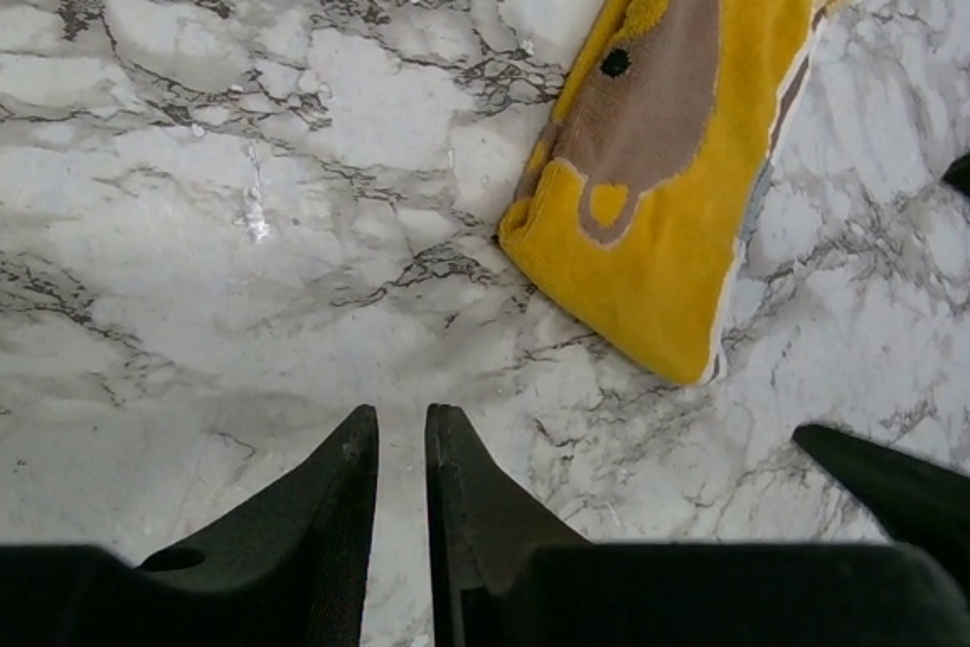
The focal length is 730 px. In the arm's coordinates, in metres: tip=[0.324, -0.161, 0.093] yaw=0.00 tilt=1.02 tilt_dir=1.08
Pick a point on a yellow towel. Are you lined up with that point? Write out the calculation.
Yellow towel: pixel (622, 219)
Going straight down, the gripper lands at: (239, 386)
Offset right in the picture ≈ 0.152 m
Offset up in the picture ≈ 0.058 m
Picture right, in the arm's axes = (cos(yaw), sin(yaw)) = (cos(0.00), sin(0.00)) = (1.000, 0.000)
Picture up, in the arm's axes = (-sin(yaw), cos(yaw)) = (0.000, 1.000)
Move = offset right × picture right + offset up × picture up = 0.152 × (1.000, 0.000) + 0.058 × (0.000, 1.000) = (0.152, 0.058) m
New position = tip + move = (0.324, -0.161) + (0.152, 0.058) = (0.476, -0.103) m
Length of the move = √(0.152² + 0.058²) = 0.163 m
Lined up (within 0.02 m)? 0.163 ≥ 0.02, so no
